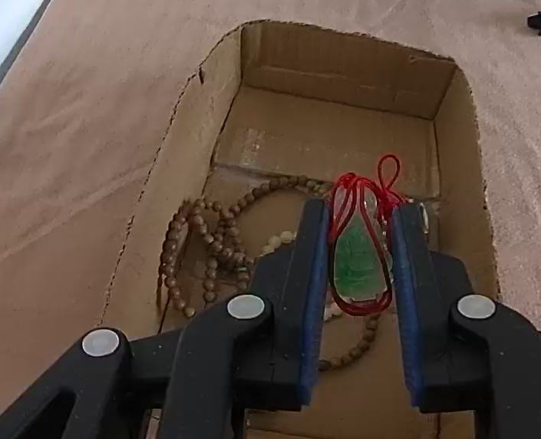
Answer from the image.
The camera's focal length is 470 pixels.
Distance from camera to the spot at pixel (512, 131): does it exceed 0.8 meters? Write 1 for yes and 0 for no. 0
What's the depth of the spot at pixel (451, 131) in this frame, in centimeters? about 29.9 centimeters
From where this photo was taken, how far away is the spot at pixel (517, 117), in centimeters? about 35.0 centimeters
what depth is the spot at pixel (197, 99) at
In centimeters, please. about 28.5 centimeters
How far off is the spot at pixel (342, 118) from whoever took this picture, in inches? about 13.3 inches
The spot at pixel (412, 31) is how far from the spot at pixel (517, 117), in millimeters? about 134 millimeters
